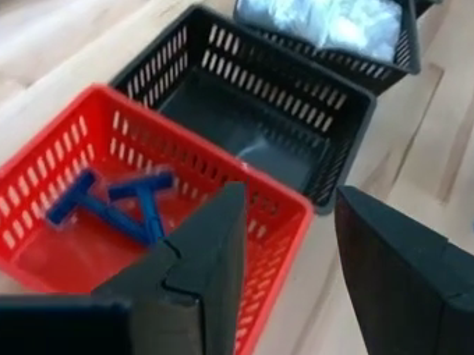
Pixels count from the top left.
In the end effector's own frame, reaching the red basket at x=24, y=203 takes a move of 137 millimeters to the left, 72 millimeters down and 122 millimeters forward.
